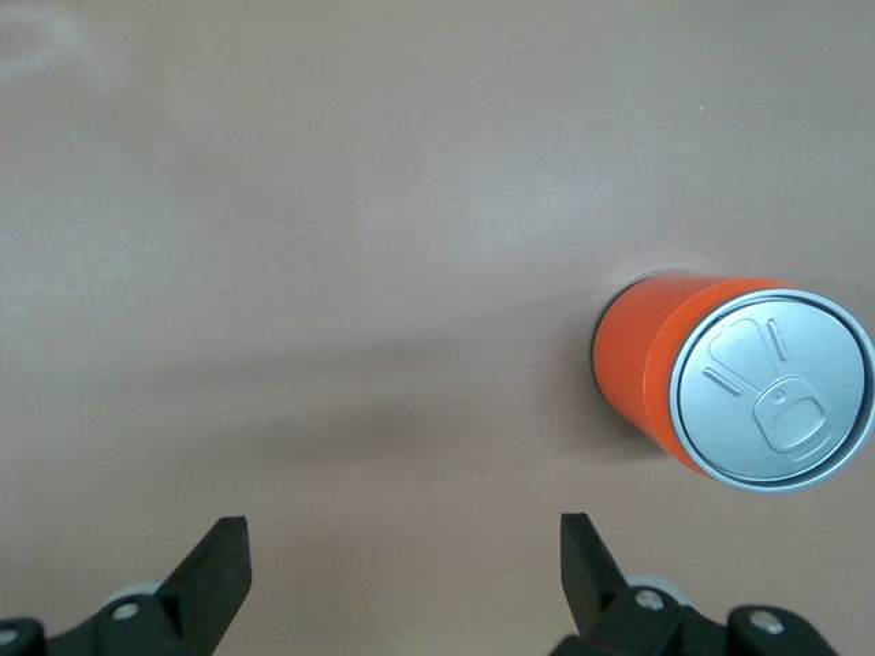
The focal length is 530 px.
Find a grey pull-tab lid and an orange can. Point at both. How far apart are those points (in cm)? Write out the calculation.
Grey pull-tab lid: at (770, 402), depth ~ 41.9 cm
Orange can: at (743, 372), depth ~ 41.6 cm
Difference across the image ~ 3.4 cm
Depth difference = 41.9 - 41.6 = 0.3 cm
Total distance = sqrt(difference across the image**2 + depth difference**2) = sqrt(3.4**2 + 0.3**2) = 3.4 cm
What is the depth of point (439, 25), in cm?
57.2
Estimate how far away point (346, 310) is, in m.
0.62
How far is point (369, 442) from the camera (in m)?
0.64
